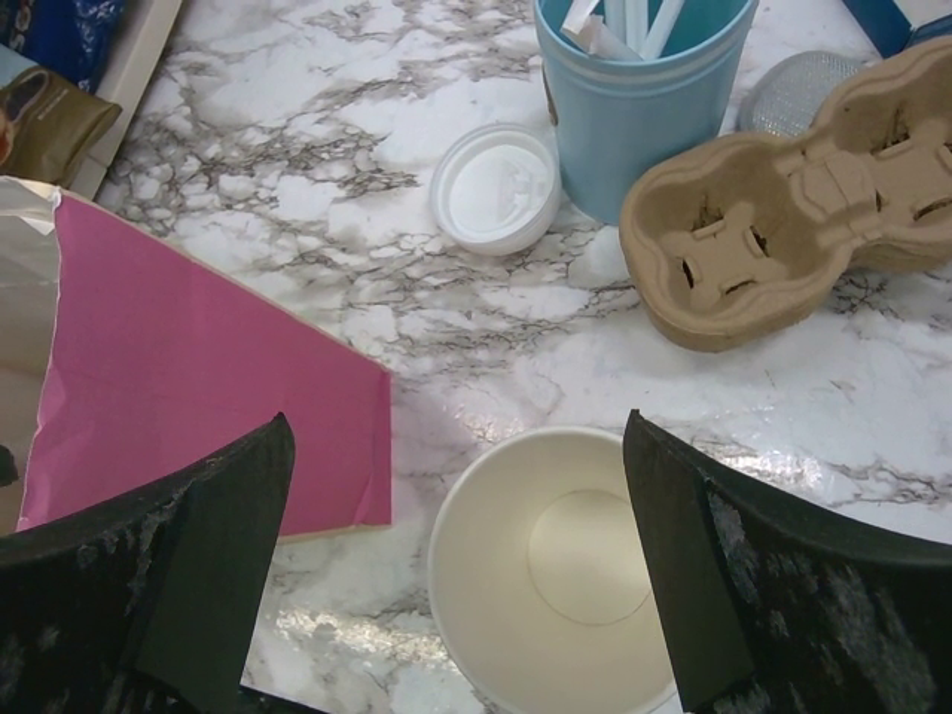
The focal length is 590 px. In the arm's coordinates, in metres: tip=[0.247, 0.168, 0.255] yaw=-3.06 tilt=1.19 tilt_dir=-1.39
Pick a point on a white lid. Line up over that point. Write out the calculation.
White lid: at (497, 185)
Spot straight below the gripper: (496, 463)
Offset right in the image ≈ -0.029 m
Offset up in the image ≈ 0.218 m
Image right, in the arm's axes = (cos(yaw), sin(yaw)) = (cos(-3.06), sin(-3.06)) = (-0.997, -0.082)
Image up, in the arm's axes = (-sin(yaw), cos(yaw)) = (0.082, -0.997)
Move = offset right * image right + offset up * image up = -0.029 * (-0.997, -0.082) + 0.218 * (0.082, -0.997) = (0.047, -0.215) m
Goal = tip + move = (0.247, 0.168) + (0.047, -0.215) = (0.294, -0.047) m
Length of the move = sqrt(0.047^2 + (-0.215)^2) = 0.220 m
Already lined up (within 0.02 m)? 0.220 >= 0.02, so no
